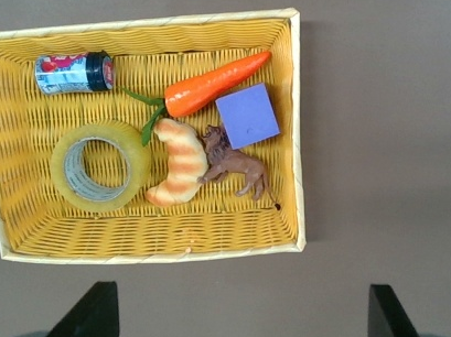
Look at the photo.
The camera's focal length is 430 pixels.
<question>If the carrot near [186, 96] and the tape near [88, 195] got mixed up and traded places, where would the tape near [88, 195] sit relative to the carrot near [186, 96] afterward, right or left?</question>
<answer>right</answer>
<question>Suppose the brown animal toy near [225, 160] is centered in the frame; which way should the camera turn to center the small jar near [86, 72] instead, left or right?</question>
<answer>left</answer>
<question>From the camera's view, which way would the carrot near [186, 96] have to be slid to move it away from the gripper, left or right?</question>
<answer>left</answer>
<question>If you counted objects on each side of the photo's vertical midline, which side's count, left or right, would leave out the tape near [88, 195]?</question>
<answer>right</answer>
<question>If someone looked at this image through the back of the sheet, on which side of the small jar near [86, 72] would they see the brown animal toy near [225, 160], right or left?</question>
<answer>left</answer>
